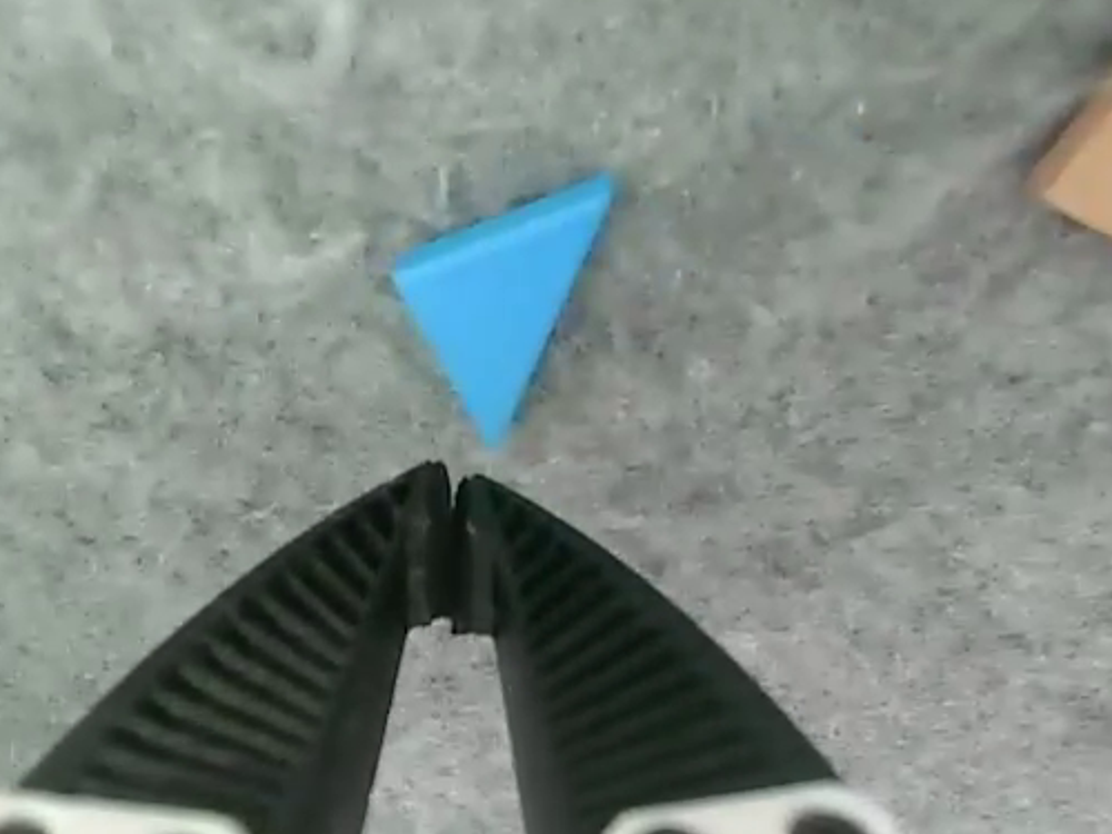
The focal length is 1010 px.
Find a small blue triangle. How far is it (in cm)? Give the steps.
Location: (485, 290)
Endpoints: (415, 250), (558, 314)
Size in pixels = √((558 - 415)² + (314 - 250)²) = 157 px
True size ≈ 2.3 cm
Depth = focal length · true size / size in pixels = 1010 · 2.3 / 157 = 14.8 cm
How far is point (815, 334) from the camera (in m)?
0.158
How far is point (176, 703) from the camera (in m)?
0.088
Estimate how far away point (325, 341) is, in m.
0.167
